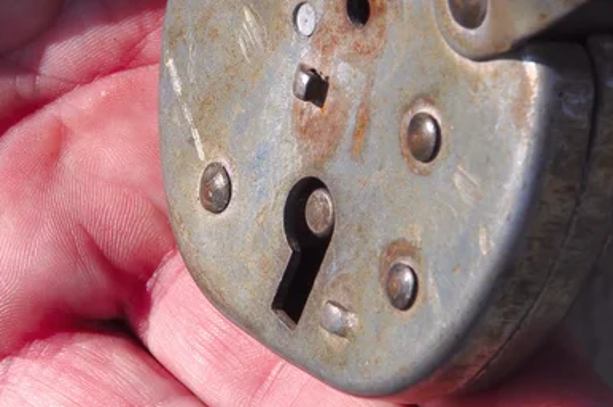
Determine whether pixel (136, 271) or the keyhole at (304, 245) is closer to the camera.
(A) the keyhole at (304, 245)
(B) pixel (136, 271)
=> A
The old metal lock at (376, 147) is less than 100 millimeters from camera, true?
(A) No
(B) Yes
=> A
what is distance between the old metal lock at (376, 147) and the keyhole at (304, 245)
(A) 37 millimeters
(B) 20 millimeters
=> B
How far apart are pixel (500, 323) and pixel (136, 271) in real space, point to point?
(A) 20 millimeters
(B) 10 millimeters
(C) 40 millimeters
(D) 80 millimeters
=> D
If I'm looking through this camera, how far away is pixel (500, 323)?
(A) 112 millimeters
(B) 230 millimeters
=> B
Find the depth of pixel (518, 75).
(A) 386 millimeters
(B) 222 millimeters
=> B
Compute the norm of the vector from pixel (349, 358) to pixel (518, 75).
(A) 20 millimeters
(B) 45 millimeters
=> B
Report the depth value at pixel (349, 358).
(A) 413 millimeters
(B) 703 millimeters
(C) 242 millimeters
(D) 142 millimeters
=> C
